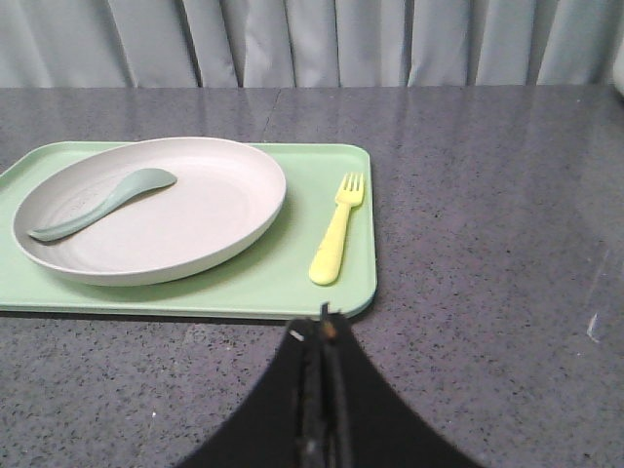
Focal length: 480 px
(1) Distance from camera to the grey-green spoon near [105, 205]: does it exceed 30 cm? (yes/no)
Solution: Yes.
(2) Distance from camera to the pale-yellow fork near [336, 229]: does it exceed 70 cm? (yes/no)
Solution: No.
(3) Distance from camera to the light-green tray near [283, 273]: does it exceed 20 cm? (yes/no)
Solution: Yes.
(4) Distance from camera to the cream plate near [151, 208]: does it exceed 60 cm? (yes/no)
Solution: No.
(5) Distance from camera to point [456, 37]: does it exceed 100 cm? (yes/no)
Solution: No.
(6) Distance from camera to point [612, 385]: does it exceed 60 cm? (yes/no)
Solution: No.
